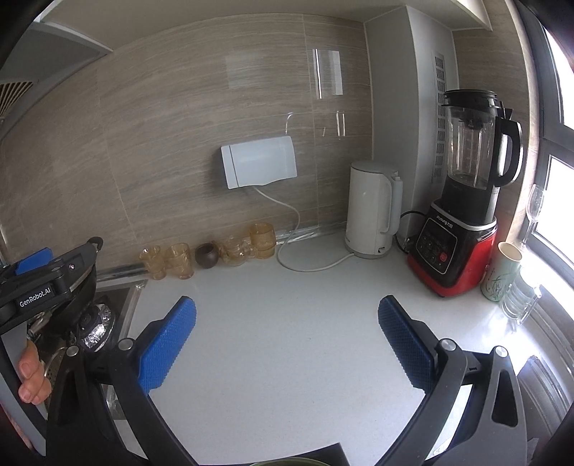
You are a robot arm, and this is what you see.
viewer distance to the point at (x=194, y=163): 53.3 centimetres
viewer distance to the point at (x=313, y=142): 58.7 centimetres
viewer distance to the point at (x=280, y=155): 53.7 centimetres
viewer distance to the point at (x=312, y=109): 53.9 centimetres
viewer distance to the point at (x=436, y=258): 43.1 centimetres
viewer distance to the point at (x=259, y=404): 29.0 centimetres
